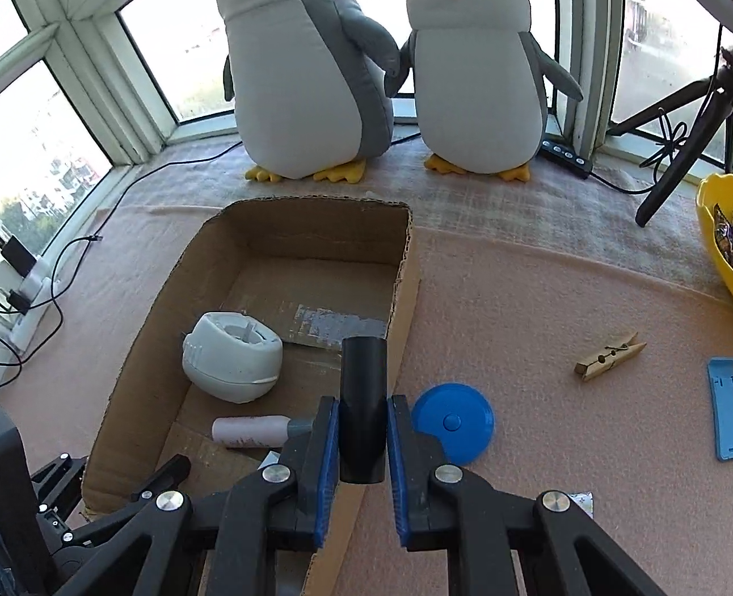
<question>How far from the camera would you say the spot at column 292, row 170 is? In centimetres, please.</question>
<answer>approx. 35.5 centimetres</answer>
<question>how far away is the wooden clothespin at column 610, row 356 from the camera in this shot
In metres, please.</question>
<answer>approx. 0.185 metres</answer>
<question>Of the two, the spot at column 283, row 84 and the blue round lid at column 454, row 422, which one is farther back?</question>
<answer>the spot at column 283, row 84</answer>
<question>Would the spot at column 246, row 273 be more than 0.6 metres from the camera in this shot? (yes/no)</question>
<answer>no</answer>
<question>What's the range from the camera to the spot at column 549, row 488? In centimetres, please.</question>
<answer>approx. 16.2 centimetres</answer>
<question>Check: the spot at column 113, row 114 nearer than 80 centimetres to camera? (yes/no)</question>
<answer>yes</answer>
